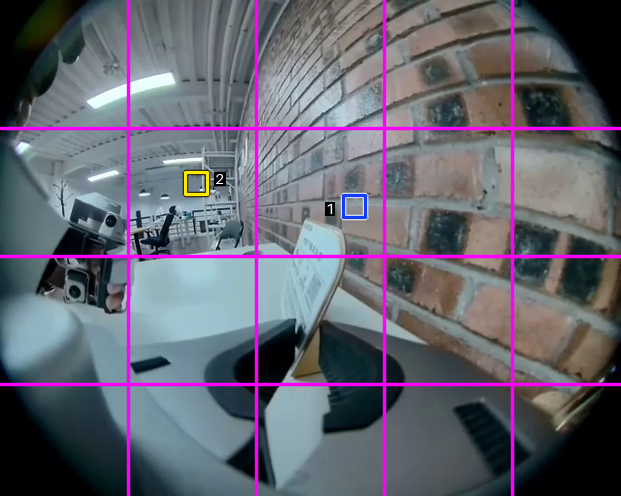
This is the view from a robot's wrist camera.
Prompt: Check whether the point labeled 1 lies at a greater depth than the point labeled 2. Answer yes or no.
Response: no

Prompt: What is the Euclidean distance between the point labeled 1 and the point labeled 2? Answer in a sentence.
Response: It comes to 5.38 m.

